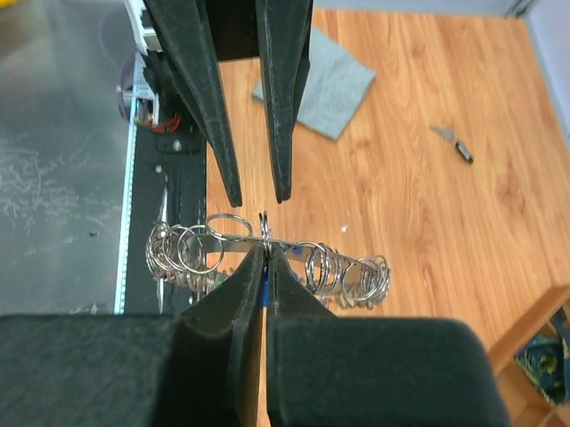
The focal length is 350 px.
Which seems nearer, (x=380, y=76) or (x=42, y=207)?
(x=42, y=207)

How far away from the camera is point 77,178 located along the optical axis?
0.554 meters

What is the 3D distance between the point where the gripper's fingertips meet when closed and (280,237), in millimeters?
415

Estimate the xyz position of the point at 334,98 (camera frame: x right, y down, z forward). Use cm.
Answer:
(9.6, -20.8, 63.6)

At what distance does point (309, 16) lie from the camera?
121 millimetres

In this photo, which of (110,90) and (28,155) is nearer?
(28,155)

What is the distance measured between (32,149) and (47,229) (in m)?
0.144

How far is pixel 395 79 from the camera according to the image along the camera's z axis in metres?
0.691

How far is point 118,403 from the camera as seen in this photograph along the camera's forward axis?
0.029 metres

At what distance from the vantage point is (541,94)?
0.724m

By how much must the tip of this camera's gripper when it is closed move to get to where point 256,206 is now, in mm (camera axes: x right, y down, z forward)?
(-36, -27, 426)

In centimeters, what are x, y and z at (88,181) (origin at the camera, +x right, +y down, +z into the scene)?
(-31.2, -4.9, 55.4)

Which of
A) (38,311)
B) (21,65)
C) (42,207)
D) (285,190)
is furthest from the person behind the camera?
(21,65)

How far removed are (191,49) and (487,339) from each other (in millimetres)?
621

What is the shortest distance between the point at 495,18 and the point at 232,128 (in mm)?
663

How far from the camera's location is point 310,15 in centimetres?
12.2

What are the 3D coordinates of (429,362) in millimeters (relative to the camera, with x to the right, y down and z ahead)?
(13, 14, 31)

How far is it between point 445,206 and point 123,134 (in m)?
0.576

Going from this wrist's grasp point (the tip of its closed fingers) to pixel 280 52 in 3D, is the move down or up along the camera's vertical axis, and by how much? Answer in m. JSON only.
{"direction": "up", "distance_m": 0.074}

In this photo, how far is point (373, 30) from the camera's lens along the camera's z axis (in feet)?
2.376

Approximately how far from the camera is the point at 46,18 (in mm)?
640

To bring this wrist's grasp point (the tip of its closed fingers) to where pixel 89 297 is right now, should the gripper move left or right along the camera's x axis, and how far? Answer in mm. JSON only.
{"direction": "left", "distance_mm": 275}

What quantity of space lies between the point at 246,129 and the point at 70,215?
1.038 ft

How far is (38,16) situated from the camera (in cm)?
63.8

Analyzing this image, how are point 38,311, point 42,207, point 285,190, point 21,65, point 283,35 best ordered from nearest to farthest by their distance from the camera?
point 283,35, point 285,190, point 38,311, point 42,207, point 21,65
